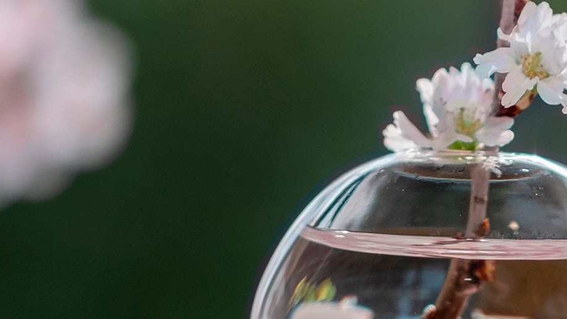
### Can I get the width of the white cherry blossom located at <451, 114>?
About 2.4 cm.

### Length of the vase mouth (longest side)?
About 3.7 cm.

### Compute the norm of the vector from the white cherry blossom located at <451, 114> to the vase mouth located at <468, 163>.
About 1.1 cm.

